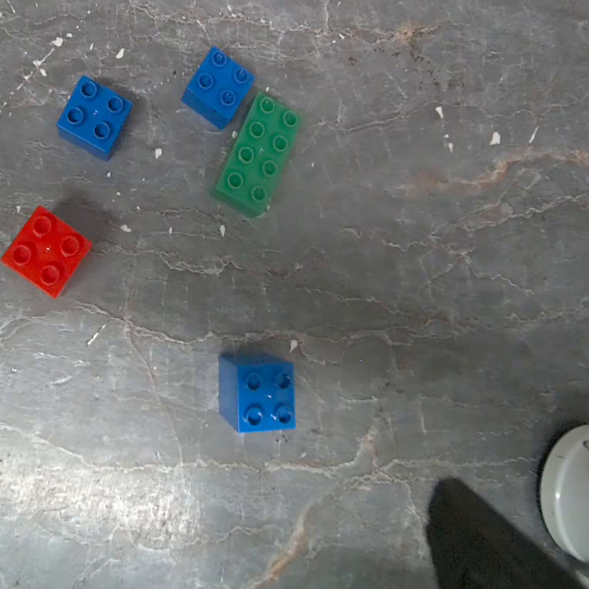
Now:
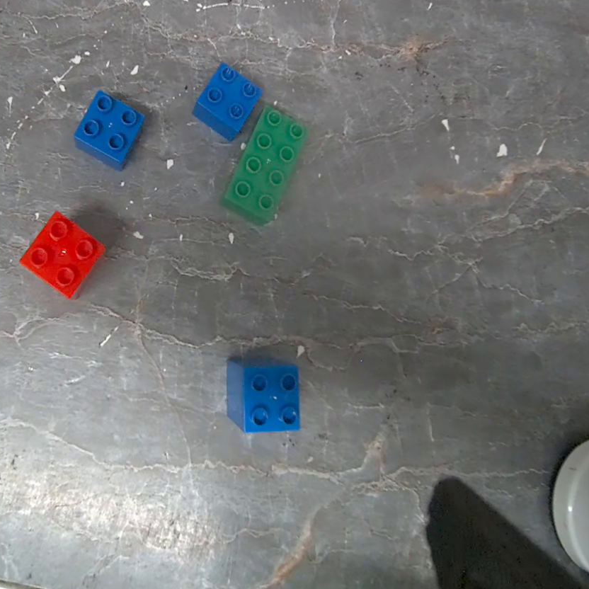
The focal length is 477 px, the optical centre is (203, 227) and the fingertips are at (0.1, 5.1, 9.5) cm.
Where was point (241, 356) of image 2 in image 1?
[233, 353]
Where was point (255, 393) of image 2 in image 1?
[250, 392]
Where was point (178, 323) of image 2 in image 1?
[168, 319]
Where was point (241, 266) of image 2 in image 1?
[233, 259]
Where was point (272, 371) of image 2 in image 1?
[267, 369]
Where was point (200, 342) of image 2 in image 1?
[191, 338]
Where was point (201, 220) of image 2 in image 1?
[191, 212]
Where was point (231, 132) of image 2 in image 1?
[222, 120]
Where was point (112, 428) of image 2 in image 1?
[101, 429]
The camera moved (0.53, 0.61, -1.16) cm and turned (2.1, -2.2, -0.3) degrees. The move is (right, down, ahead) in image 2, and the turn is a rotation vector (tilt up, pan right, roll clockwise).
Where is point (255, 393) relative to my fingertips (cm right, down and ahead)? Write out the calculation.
Match in image 1: (250, 392)
Lens distortion: small
With the camera's turn undone = (250, 392) rotated by (-2.1, 2.2, 0.3) degrees = (268, 413)
Shift in y = 413 - 393 = 20 px
Pixels from centre = 413 - 227 = 186 px
Depth = (focal length * move down - pixels from centre * move ahead) / shift = (477 * 0.61 - 186 * (-1.16)) / 20 = (290.97 - (-215.76)) / 20 = 506.73 / 20 = 25.3 cm
Right of the camera ~ 2.8 cm
Down from the camera ~ 8.2 cm
From the fingertips = (right, down, depth) - fingertips = (2.8, 8.2, 25.3) - (0.1, 5.1, 9.5) = (2.7, 3.1, 15.8) cm
Between the fingers? no
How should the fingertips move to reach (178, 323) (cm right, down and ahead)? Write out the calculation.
Match in image 1: (168, 319)
Lens distortion: small
With the camera's turn undone = (168, 319) rotated by (-2.1, 2.2, 0.3) degrees = (186, 337)
Shift in y = 337 - 323 = 14 px
Pixels from centre = 337 - 227 = 110 px
Depth = (focal length * move down - pixels from centre * move ahead) / shift = (477 * 0.61 - 110 * (-1.16)) / 14 = (290.97 - (-127.6)) / 14 = 418.57 / 14 = 29.9 cm
Right of the camera ~ -1.6 cm
Down from the camera ~ 5.6 cm
From the fingertips = (right, down, depth) - fingertips = (-1.6, 5.6, 29.9) - (0.1, 5.1, 9.5) = (-1.7, 0.5, 20.4) cm
Between the fingers? no
